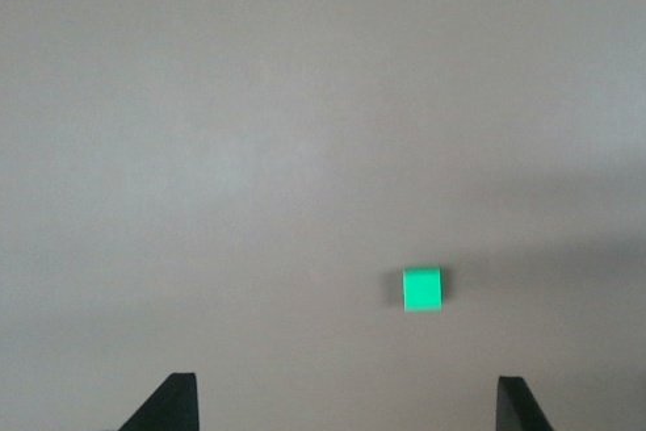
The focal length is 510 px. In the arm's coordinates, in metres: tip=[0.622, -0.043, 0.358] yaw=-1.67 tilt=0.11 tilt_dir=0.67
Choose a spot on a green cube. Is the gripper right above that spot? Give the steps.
Green cube: pixel (423, 285)
Going straight down, the gripper lands at: (397, 275)
Offset right in the image ~ 0.025 m
Offset up in the image ~ -0.008 m
Image right, in the arm's axes = (cos(yaw), sin(yaw)) = (cos(-1.67), sin(-1.67)) = (-0.099, -0.995)
Image up, in the arm's axes = (-sin(yaw), cos(yaw)) = (0.995, -0.099)
Move = offset right * image right + offset up * image up = 0.025 * (-0.099, -0.995) + (-0.008) * (0.995, -0.099) = (-0.010, -0.024) m
Goal = tip + move = (0.622, -0.043) + (-0.010, -0.024) = (0.612, -0.067) m
Length of the move = sqrt((-0.010)**2 + (-0.024)**2) = 0.026 m
Lined up (within 0.02 m)? 0.026 >= 0.02, so no
